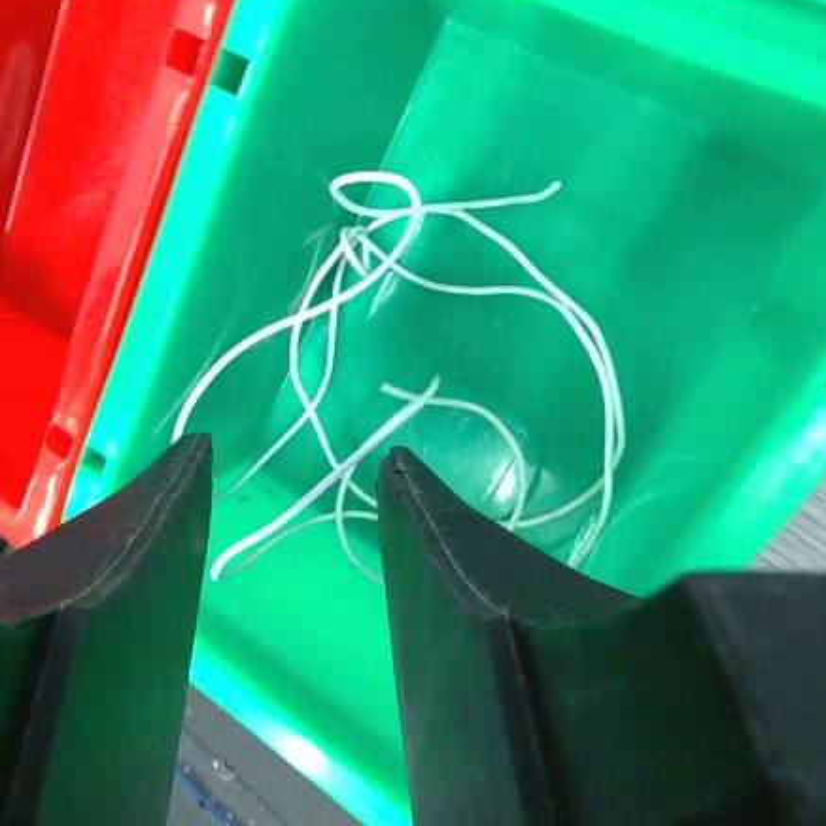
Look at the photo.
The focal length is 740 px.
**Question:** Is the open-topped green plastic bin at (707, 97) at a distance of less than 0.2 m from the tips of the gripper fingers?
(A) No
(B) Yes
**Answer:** B

